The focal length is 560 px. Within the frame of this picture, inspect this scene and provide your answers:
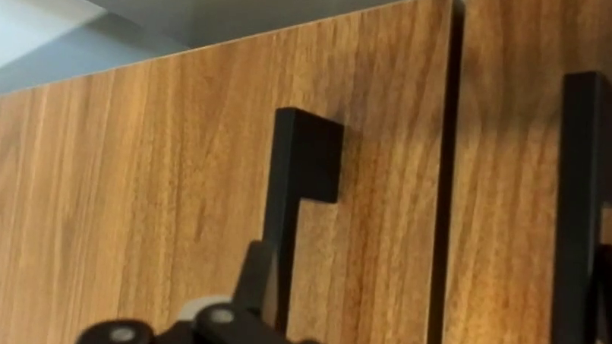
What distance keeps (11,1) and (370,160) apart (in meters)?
0.596

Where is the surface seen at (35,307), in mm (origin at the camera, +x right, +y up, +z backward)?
(-176, -89, -362)

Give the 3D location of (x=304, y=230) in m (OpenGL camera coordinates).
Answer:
(0.000, -0.024, -0.229)

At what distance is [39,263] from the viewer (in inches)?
14.50

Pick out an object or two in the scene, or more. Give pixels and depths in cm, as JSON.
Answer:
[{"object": "black bar handle", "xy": [302, 156], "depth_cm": 20.5}, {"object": "matching handle", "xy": [576, 188], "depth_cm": 14.0}]

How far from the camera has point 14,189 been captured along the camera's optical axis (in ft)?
1.345

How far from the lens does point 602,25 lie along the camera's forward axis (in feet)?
0.573

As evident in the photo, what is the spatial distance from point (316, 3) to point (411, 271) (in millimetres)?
462

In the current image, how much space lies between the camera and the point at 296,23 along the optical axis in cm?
65.4

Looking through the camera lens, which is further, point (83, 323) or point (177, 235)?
point (83, 323)

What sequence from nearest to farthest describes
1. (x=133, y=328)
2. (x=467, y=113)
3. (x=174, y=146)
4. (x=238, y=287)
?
(x=133, y=328) < (x=238, y=287) < (x=467, y=113) < (x=174, y=146)

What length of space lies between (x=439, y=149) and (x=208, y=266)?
128mm

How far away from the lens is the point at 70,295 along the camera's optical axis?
0.339 m

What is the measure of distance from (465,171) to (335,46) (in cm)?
8.2

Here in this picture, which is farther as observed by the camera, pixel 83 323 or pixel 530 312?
pixel 83 323

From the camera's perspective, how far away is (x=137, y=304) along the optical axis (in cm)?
29.7

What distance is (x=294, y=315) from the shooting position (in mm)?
223

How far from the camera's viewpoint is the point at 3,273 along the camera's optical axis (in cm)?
39.7
